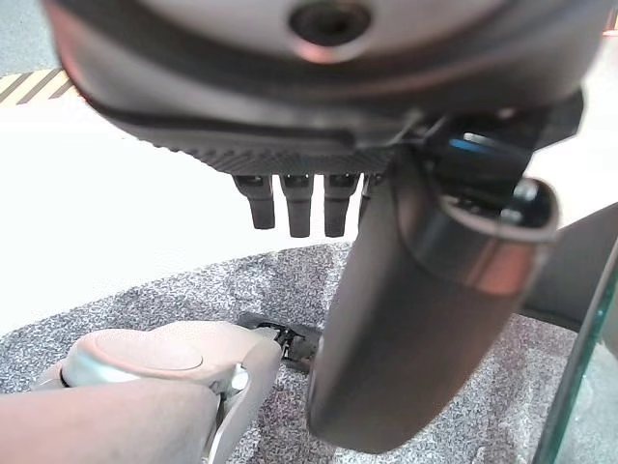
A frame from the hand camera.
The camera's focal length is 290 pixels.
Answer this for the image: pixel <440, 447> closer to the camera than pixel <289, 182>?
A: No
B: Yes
A
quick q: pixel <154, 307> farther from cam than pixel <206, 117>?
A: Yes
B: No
A
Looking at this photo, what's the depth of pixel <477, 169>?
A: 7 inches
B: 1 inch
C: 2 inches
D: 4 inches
C
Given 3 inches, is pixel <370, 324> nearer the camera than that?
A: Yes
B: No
A
